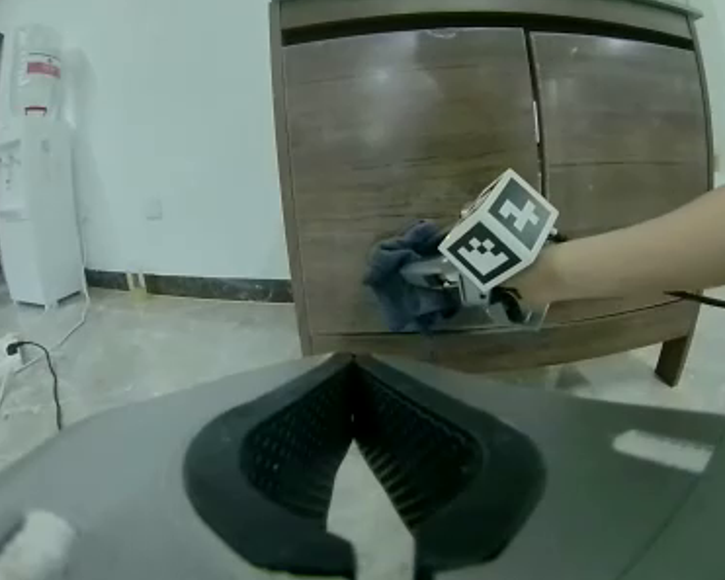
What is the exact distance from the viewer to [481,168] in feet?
1.21

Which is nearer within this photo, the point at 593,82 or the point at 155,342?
the point at 593,82

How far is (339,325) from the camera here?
1.542ft

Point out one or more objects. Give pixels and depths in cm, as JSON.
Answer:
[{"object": "cloth", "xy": [401, 274], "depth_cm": 38.7}]

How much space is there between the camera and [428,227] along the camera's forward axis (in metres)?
0.40

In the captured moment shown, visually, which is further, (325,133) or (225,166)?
(225,166)

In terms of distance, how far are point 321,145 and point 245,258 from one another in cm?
75.7

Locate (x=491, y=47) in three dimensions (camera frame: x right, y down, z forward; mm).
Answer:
(189, -323, 300)

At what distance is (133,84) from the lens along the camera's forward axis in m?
0.79

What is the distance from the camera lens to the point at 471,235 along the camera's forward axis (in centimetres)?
24.8

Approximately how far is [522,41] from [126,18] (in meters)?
1.52

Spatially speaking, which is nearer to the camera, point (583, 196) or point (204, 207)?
point (583, 196)

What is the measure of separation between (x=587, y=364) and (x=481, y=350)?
13.81 inches

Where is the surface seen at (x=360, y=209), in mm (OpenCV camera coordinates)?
(-2, -111, 400)

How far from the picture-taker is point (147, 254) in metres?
1.06

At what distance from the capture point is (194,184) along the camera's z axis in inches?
36.68

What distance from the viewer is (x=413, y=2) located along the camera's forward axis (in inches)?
11.03

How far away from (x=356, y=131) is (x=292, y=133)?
0.09 meters
